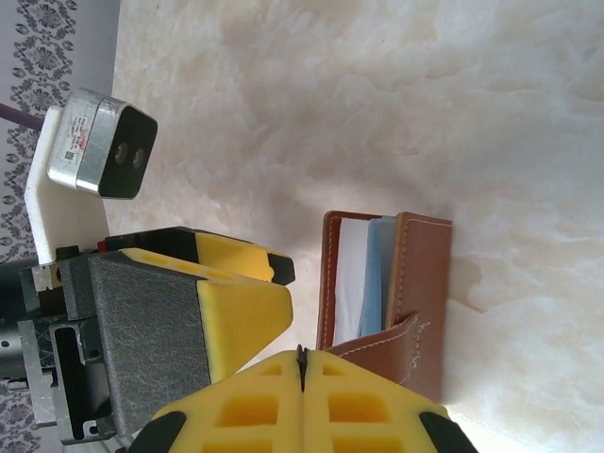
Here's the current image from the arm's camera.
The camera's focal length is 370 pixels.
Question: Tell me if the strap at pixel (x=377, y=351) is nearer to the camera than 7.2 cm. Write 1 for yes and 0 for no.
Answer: 0

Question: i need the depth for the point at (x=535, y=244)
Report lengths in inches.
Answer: 6.9 in.

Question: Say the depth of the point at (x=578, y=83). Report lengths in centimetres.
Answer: 16.7 cm.

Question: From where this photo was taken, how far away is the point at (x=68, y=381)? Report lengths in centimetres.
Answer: 12.6 cm.

